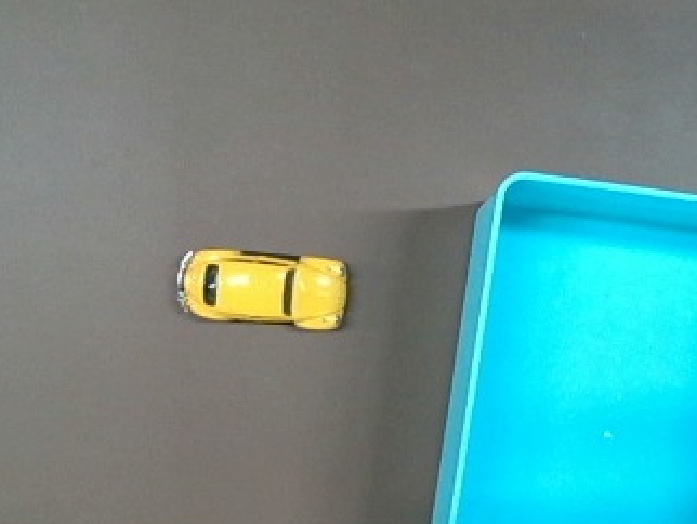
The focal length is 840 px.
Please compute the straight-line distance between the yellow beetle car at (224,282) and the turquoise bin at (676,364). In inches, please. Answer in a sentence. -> It comes to 12.3 inches.
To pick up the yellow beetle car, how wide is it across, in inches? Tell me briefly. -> roughly 1.7 inches
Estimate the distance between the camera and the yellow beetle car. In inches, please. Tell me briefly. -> Close to 21.1 inches.
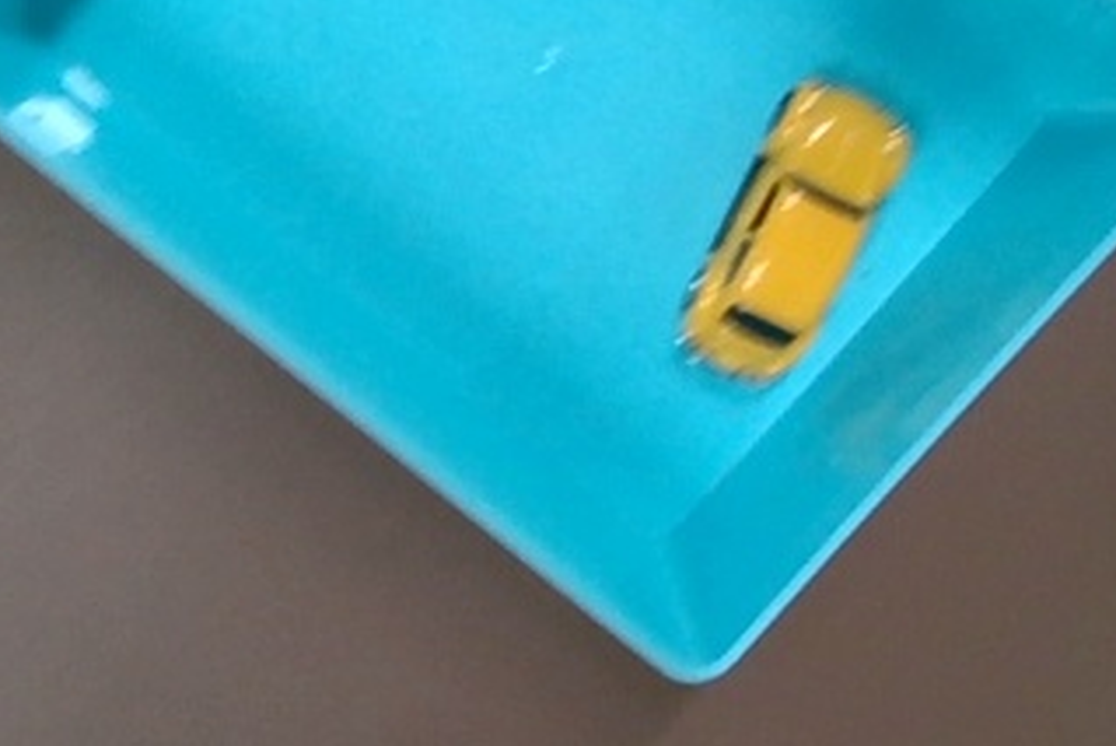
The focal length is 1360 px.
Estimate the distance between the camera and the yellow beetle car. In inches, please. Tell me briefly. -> Close to 18.3 inches.
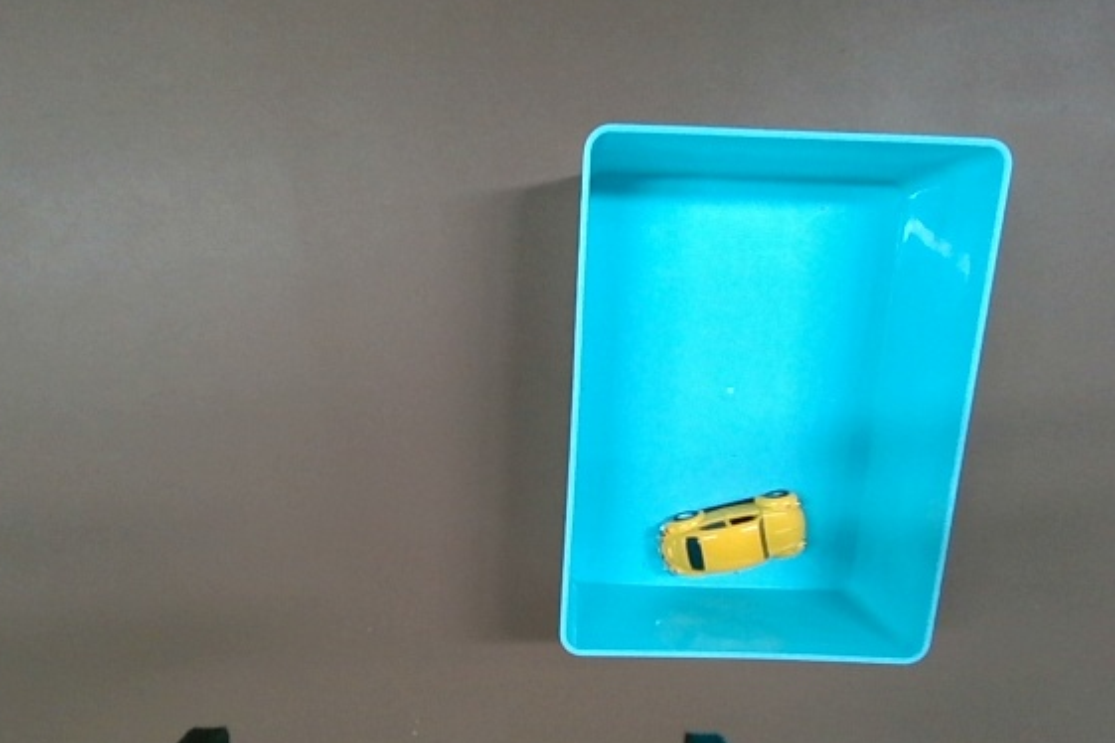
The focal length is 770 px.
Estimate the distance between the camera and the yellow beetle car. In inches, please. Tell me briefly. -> Close to 21.6 inches.
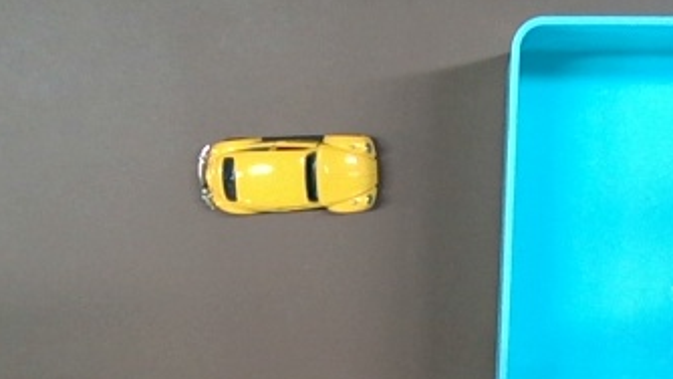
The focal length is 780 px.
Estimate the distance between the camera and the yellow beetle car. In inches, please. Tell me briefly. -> Close to 18.3 inches.
